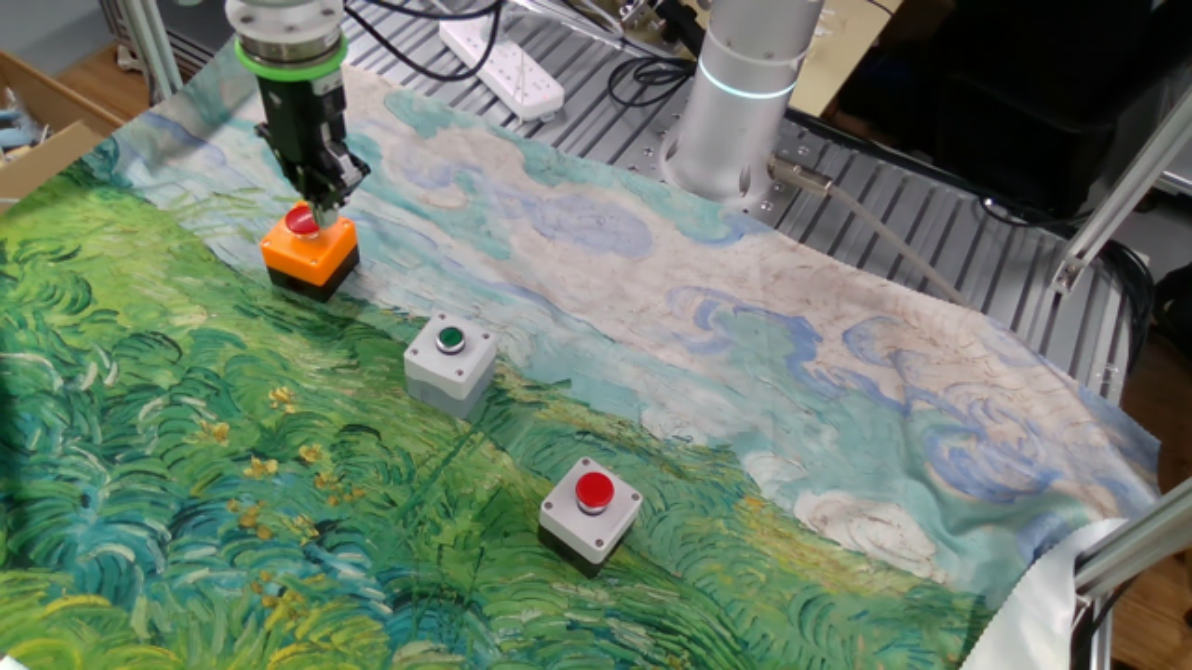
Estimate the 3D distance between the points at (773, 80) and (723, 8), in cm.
10.4
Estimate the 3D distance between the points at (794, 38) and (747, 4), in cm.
6.8
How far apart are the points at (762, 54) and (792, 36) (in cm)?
3.8
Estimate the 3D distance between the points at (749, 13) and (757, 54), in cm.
5.0
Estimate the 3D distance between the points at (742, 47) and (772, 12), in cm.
5.6
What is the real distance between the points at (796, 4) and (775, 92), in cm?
11.9
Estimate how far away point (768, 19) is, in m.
0.939
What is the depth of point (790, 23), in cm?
94.3
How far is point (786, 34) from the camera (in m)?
0.954
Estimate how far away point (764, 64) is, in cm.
98.4
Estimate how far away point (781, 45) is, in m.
0.965
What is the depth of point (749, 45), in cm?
96.9
